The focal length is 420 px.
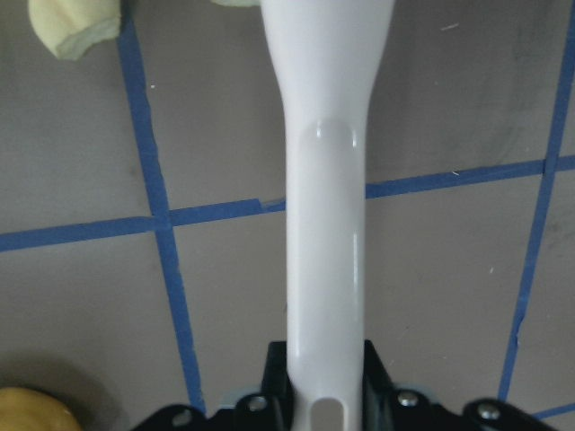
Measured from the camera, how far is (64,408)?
0.824ft

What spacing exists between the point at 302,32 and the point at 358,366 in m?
0.101

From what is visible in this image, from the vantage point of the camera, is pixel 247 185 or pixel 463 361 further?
pixel 463 361

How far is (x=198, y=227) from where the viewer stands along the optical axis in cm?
23.6

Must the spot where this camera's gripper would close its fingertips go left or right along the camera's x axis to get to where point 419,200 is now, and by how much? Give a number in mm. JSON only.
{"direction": "right", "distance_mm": 69}

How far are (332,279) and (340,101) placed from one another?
0.171ft

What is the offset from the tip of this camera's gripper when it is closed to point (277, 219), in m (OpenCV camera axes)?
(-0.019, -0.056, 0.083)

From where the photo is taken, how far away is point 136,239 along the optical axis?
231 mm

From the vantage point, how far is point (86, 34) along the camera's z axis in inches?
6.89

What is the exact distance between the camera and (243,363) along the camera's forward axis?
0.917 feet

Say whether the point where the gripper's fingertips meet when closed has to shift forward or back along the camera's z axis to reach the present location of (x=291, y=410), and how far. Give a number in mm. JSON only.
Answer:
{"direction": "back", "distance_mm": 33}

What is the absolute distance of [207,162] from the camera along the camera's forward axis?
0.730ft

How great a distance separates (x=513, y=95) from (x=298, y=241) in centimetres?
19.2

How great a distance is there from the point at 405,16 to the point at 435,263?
15.4cm

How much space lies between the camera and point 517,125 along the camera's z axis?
25.2 cm

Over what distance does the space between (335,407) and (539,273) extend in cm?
24.3

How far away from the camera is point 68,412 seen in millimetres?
254

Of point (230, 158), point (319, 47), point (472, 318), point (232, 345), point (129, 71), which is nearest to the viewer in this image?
point (319, 47)

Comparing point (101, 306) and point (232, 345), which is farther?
point (232, 345)

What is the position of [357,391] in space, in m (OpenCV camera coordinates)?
(0.021, 0.055, 0.131)

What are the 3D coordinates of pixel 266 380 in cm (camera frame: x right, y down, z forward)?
(-0.7, 5.0, 12.7)

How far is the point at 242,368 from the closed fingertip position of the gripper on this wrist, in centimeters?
13.6

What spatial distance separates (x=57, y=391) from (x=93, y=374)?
0.081 feet

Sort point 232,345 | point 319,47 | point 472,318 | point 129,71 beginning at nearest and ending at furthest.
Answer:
point 319,47
point 129,71
point 232,345
point 472,318

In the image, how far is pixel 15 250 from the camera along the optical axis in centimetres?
22.0

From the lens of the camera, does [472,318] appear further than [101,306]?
Yes

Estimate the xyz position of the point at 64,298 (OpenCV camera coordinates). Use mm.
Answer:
(-127, 46, 236)
